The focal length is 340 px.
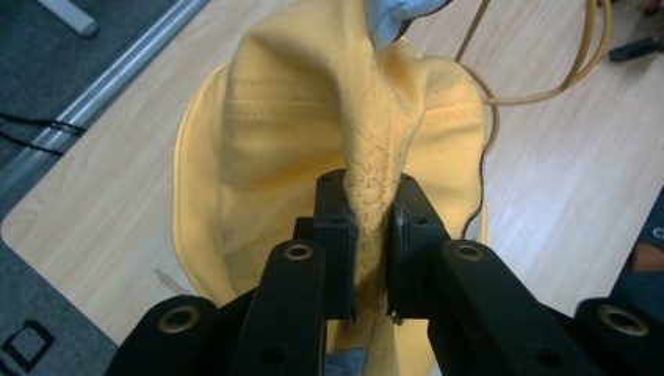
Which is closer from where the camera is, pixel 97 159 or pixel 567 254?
pixel 567 254

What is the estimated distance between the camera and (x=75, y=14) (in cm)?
118.5

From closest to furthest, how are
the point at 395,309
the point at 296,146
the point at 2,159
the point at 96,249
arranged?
the point at 395,309 → the point at 296,146 → the point at 96,249 → the point at 2,159

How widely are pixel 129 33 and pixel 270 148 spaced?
1.369 metres

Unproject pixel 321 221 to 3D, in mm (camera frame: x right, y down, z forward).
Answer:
(-3, 8, 82)

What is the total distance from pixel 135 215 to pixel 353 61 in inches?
15.45

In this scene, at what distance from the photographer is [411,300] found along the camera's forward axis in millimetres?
82

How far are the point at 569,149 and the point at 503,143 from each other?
0.075 m

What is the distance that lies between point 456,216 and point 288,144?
0.246 feet

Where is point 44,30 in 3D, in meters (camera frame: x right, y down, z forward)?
(-1.033, -0.567, 1.214)

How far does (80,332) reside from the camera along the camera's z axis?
37.70 inches

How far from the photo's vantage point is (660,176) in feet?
1.252

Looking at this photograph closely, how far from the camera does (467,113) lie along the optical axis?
13.3 centimetres

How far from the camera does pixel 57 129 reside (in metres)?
1.107

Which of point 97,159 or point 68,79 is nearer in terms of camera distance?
point 97,159

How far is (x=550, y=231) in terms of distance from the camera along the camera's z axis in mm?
371

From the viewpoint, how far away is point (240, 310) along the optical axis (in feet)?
0.221

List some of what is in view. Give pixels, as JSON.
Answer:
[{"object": "yellow hat", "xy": [313, 141]}]
